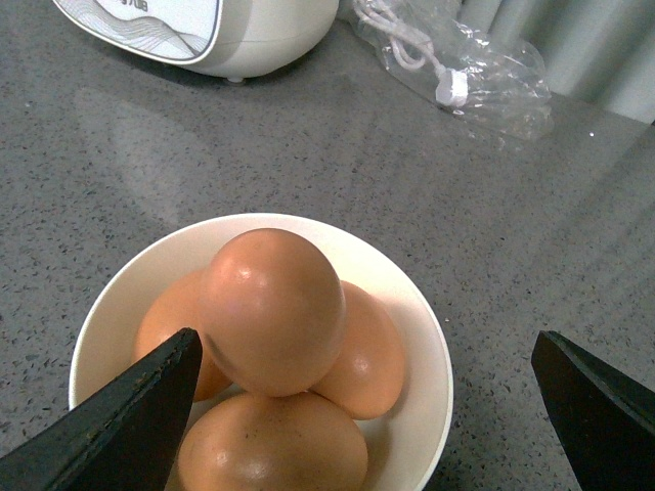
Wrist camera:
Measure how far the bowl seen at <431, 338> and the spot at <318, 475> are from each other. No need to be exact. Approx. 61mm
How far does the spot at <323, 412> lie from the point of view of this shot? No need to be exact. Approx. 124mm
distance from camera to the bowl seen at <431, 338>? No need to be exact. Approx. 145mm
